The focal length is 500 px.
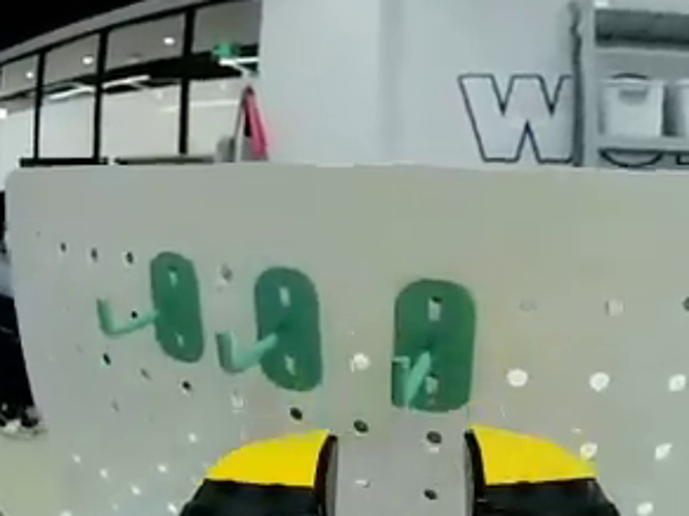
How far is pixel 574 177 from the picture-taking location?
12.8 centimetres

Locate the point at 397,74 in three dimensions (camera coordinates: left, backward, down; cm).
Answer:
(-27.0, -248.8, -96.6)

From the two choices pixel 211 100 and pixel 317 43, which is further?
pixel 211 100

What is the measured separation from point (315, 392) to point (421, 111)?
8.276 ft

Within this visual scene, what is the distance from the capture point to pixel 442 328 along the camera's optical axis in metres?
0.15

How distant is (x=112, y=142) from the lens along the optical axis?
3965 mm

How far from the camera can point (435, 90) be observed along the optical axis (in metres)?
2.48

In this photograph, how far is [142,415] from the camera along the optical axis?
0.21 metres

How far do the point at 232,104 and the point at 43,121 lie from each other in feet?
8.02

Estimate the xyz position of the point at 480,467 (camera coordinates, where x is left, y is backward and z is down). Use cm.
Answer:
(-2.6, -9.2, 4.3)

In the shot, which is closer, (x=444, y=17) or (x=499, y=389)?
(x=499, y=389)

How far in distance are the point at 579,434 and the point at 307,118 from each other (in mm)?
2468

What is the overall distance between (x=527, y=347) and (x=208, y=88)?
377.8 centimetres

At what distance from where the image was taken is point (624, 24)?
5.773ft

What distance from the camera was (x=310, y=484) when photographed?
8.2 centimetres

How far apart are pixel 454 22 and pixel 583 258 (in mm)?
2617

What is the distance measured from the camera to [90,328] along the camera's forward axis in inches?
8.60

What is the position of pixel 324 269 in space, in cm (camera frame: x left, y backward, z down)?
(0.7, -16.2, 0.4)

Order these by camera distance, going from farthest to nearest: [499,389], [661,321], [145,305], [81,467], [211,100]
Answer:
[211,100]
[81,467]
[145,305]
[499,389]
[661,321]

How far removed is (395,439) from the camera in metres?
0.16

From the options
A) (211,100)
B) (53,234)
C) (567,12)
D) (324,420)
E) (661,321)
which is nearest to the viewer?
(661,321)

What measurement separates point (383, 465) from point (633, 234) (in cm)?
11.4

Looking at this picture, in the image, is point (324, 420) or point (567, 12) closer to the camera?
point (324, 420)
